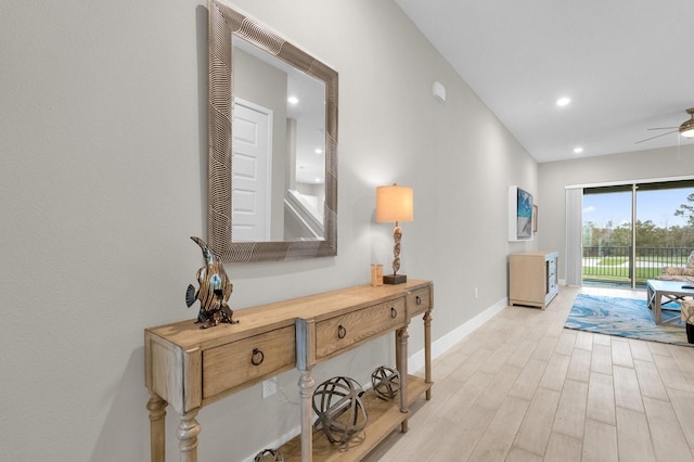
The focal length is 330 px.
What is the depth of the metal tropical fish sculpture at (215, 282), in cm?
113.2
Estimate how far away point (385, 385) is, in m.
2.047
